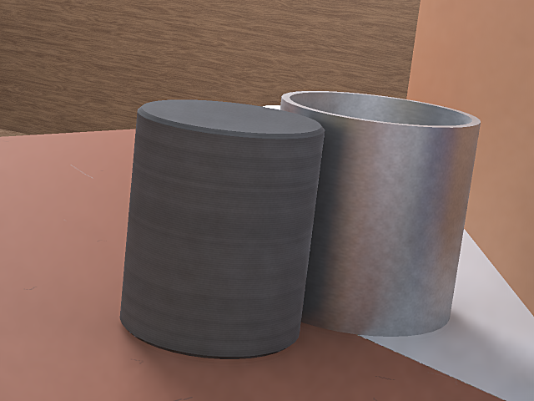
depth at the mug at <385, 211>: 37.5 cm
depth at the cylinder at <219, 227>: 33.8 cm
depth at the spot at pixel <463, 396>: 34.2 cm
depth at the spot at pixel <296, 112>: 38.6 cm
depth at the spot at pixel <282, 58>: 393.8 cm
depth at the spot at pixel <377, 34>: 377.7 cm
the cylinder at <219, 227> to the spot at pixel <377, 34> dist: 351.1 cm
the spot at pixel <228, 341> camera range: 34.7 cm
